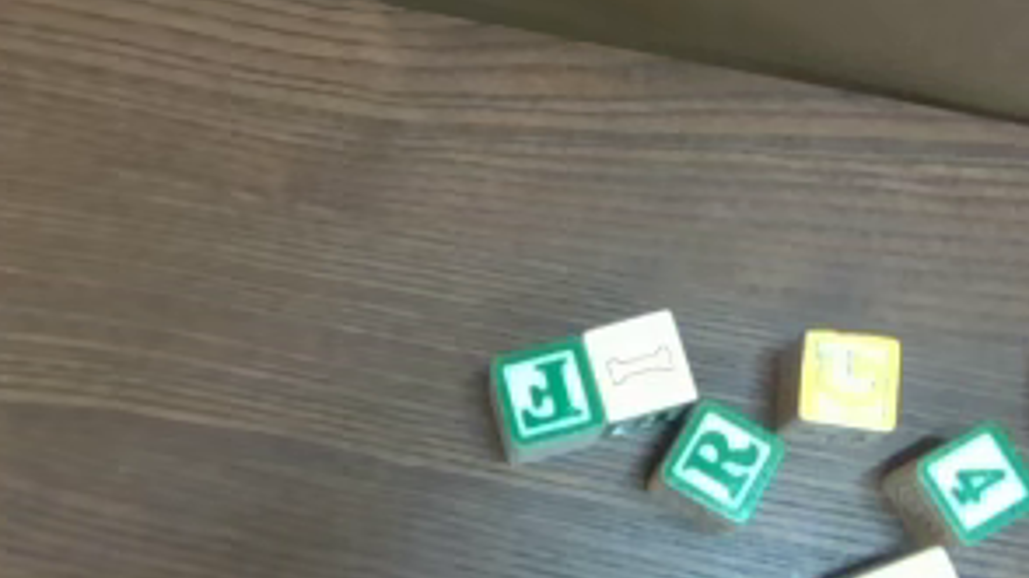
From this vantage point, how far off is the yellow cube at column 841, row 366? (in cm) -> It's roughly 35.6 cm from the lens.
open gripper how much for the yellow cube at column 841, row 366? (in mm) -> Somewhere near 35 mm.
